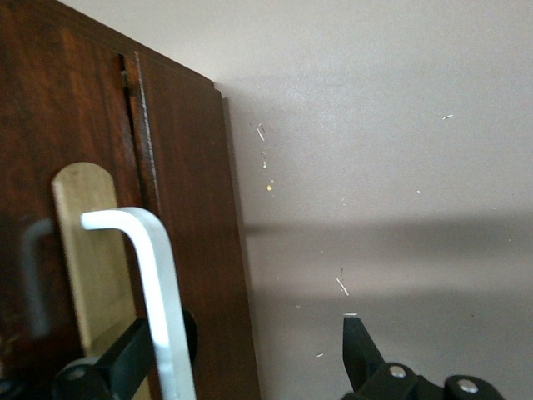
In the plane normal to the approach direction, the tool must move to align with the white handle by 1.6 inches to the left and 2.2 inches up.
The estimated depth of the white handle from the camera is 5.1 inches.
